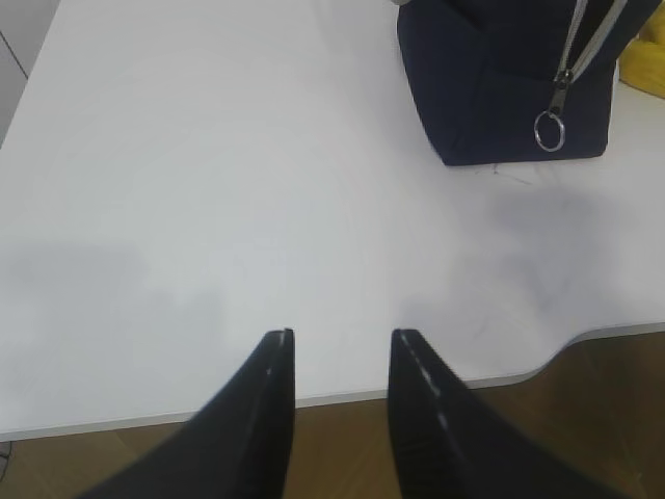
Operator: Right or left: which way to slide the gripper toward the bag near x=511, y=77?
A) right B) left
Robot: A
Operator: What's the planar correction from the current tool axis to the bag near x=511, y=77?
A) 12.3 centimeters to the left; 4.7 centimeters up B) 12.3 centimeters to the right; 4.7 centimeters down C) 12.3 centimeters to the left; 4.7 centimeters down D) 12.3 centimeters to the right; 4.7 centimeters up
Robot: D
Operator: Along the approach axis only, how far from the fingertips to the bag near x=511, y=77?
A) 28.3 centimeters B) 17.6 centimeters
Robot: A
